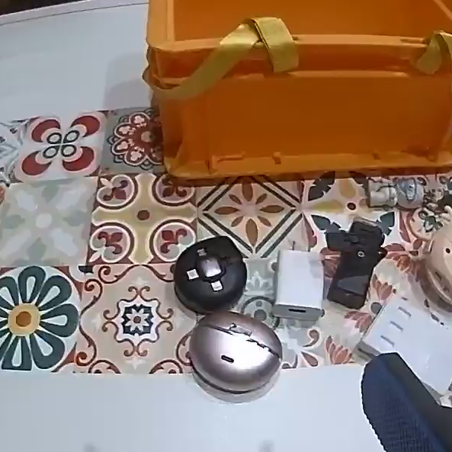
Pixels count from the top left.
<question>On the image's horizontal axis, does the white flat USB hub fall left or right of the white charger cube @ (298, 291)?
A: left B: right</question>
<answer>B</answer>
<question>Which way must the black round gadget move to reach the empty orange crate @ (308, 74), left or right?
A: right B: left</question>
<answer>A</answer>
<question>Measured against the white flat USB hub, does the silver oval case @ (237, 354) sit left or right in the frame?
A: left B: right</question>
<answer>A</answer>
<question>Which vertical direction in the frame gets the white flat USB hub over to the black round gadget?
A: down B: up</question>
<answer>B</answer>
